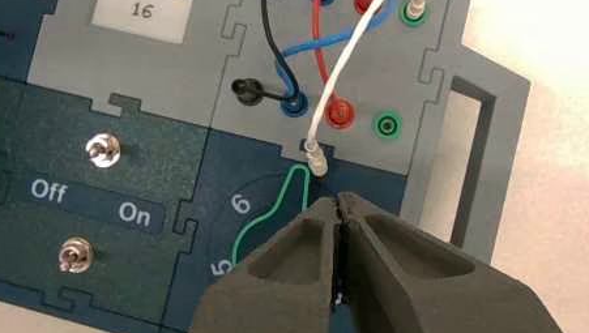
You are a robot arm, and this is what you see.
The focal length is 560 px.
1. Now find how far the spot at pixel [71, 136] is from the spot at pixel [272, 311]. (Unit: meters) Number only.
0.240
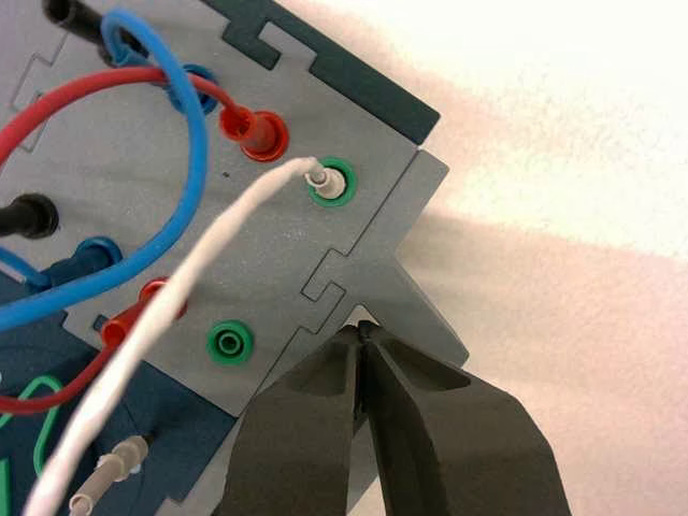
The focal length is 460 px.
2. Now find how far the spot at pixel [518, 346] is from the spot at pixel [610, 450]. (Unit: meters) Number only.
0.076
